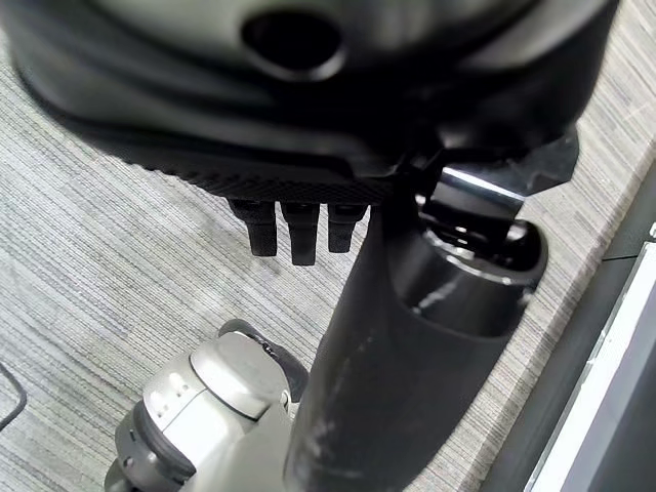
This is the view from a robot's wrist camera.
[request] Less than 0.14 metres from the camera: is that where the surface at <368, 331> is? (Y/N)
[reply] Y
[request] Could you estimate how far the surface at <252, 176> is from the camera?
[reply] 0.073 metres
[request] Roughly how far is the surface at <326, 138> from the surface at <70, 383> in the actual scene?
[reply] 0.629 metres
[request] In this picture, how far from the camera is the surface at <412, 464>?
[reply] 0.077 metres
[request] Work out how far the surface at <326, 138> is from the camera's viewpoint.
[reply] 0.060 metres
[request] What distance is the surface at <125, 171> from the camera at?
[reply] 0.514 metres
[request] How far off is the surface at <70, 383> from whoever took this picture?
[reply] 0.479 metres
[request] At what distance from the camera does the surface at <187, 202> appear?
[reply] 0.531 metres
